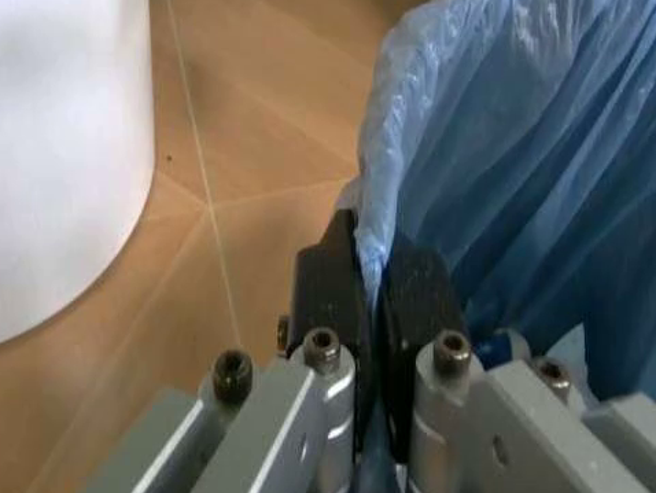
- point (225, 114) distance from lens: 0.55 m.
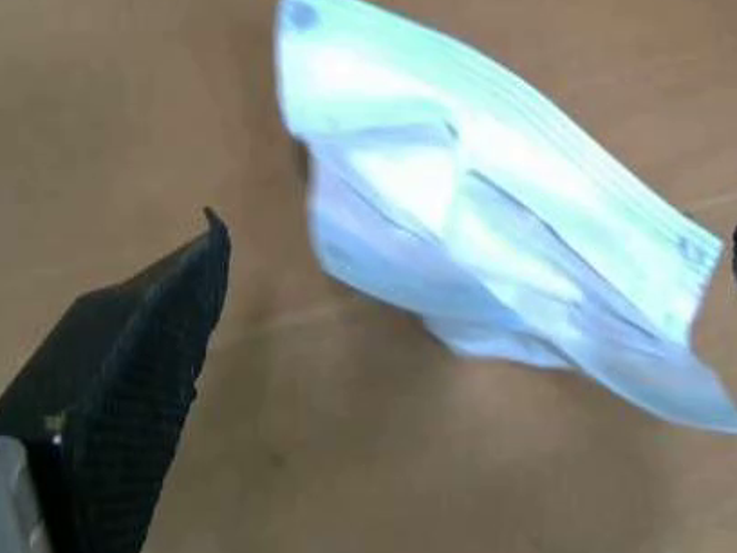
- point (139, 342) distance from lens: 0.09 m.
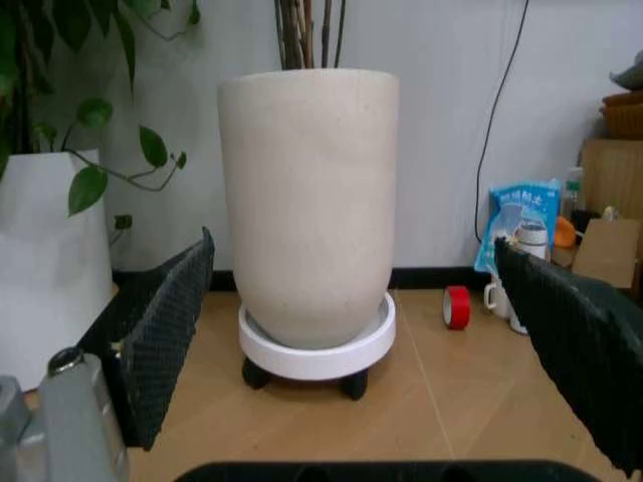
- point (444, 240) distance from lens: 1.16 m.
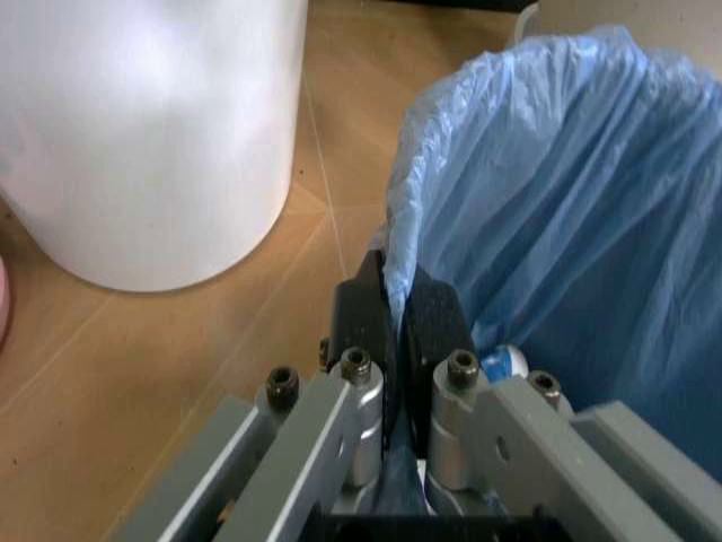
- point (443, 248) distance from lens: 0.20 m.
